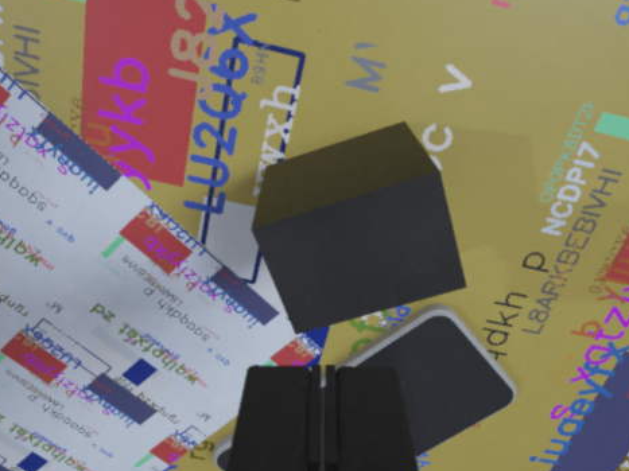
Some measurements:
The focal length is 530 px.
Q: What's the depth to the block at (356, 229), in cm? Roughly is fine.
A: I'd estimate 16 cm.
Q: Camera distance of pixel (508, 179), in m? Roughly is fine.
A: That's 0.21 m.
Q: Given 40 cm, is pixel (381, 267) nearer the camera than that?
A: Yes.
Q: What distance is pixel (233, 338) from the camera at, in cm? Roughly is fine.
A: 24 cm, roughly.
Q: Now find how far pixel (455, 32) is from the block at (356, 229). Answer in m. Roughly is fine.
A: Around 0.09 m, point to point.
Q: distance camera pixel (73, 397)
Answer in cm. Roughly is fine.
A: 26 cm.
